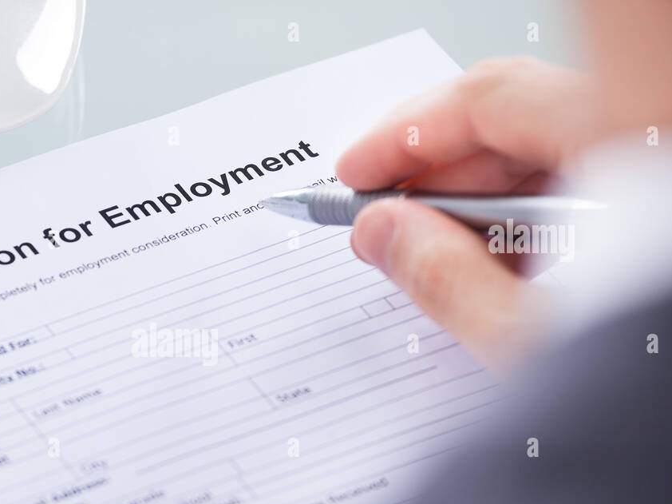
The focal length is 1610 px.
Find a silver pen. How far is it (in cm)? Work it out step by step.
Location: (452, 204)
Edge pixels: (262, 201), (604, 208)
Size in the image = √((604 - 262)² + (208 - 201)²) = 342 px
Actual size ≈ 8.7 cm
Distance from the camera = focal length × actual size / size in the image = 1610 × 8.7 / 342 = 41.0 cm
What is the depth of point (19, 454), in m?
0.39
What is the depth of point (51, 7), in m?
0.48
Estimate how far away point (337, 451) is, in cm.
39.2
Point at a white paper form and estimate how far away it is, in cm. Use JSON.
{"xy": [100, 368], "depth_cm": 41.0}
